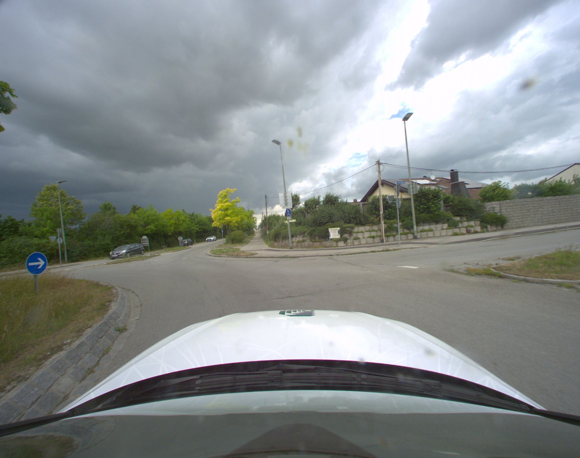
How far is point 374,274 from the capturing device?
21.2 ft

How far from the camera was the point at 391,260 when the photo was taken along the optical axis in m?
8.63

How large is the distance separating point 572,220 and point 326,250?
20.7m

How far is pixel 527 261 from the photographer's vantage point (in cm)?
585

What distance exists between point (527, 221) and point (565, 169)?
39.7m

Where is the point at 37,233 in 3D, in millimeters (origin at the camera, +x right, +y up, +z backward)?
(-25982, -584, -21953)

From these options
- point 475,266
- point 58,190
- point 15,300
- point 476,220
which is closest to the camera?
point 15,300

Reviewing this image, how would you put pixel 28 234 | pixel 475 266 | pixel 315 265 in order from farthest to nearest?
pixel 28 234 > pixel 315 265 > pixel 475 266

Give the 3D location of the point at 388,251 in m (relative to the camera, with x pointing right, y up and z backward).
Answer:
(4.83, -1.17, -11.06)

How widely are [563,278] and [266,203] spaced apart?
27251 mm

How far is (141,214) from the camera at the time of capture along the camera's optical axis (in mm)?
36516

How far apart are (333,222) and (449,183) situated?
27.6m

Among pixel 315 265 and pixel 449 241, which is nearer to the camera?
pixel 315 265

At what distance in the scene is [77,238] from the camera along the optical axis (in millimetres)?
27614

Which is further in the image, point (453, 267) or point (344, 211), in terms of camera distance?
point (344, 211)

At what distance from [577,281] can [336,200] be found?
13.5m

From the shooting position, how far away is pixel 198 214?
65751 millimetres

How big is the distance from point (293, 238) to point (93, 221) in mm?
27383

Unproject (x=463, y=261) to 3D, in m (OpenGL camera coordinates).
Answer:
(5.56, -1.09, -7.10)

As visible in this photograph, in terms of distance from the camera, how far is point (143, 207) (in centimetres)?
3749

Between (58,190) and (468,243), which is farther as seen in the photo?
(58,190)

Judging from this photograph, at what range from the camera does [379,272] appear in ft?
21.9

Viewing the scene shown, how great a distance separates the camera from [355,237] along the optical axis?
1469cm
